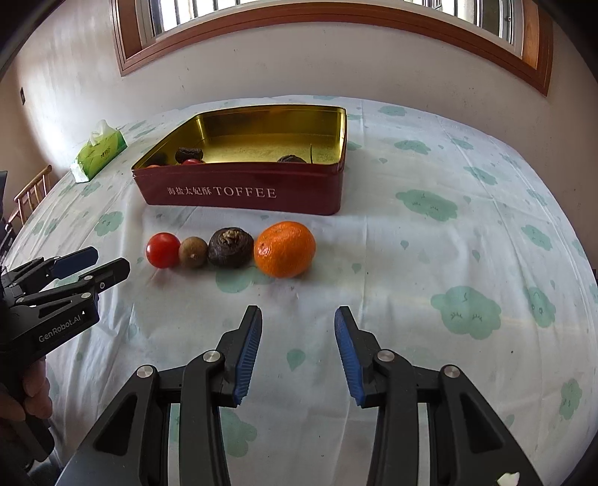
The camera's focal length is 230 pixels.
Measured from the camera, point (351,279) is 162 mm away.
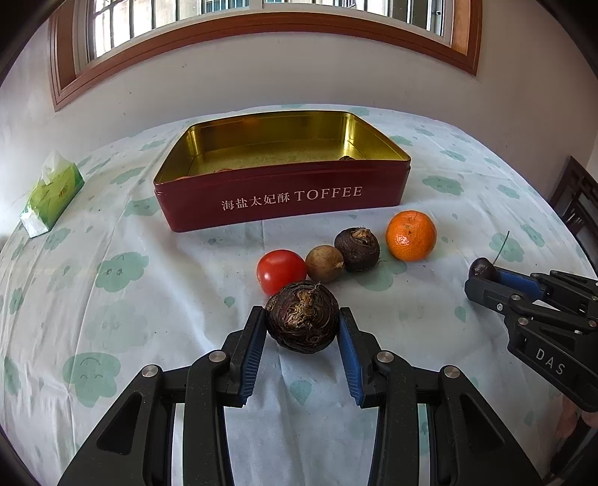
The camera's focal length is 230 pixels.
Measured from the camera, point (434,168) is 289 mm away.
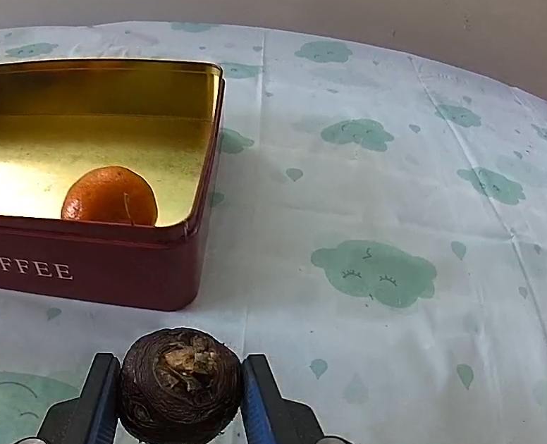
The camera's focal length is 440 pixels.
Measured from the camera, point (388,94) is 418 mm away.
